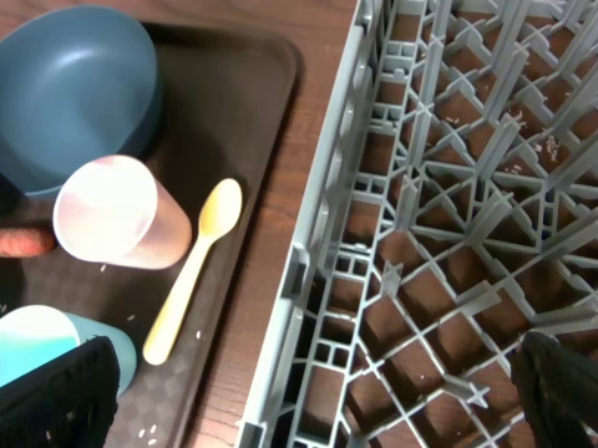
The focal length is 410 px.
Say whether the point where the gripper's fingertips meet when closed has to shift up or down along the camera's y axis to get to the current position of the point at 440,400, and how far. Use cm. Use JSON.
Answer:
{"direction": "down", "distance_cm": 8.8}

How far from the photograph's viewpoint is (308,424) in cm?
28.4

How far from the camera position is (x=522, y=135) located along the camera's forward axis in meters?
0.321

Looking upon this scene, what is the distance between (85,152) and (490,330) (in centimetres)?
39.1

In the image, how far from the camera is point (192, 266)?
33.2 cm

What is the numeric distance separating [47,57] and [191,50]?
148mm

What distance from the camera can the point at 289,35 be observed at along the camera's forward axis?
40.3cm

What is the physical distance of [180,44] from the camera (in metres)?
0.423

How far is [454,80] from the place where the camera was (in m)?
0.340

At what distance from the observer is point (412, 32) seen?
36.4 cm

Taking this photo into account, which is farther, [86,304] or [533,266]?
[86,304]

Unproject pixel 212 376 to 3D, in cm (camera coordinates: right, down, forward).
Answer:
(-6.6, 11.6, 31.0)

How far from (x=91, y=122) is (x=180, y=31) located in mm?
131

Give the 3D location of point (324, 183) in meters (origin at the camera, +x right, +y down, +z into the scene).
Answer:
(0.016, -0.024, 0.243)

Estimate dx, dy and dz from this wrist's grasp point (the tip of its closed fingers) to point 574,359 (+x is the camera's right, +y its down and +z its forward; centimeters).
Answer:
(5.1, -0.8, -1.9)

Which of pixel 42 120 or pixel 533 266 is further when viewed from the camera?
pixel 42 120

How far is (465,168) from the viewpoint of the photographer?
309 mm

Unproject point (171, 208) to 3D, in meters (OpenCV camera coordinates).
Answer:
(-0.094, -0.011, 0.300)

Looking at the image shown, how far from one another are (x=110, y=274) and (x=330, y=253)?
0.196 metres

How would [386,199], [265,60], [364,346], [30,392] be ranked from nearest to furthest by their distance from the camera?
1. [30,392]
2. [364,346]
3. [386,199]
4. [265,60]

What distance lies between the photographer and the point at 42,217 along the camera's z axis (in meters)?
0.384

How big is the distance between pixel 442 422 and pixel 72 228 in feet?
0.940

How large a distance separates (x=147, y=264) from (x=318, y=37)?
26.6 cm

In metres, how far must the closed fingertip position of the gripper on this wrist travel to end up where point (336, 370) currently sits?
0.205

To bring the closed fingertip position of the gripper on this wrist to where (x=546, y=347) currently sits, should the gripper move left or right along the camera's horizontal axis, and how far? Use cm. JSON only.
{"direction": "right", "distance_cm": 4.9}

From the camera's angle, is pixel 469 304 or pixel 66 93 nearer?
pixel 469 304

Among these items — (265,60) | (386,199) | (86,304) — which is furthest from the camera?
(265,60)
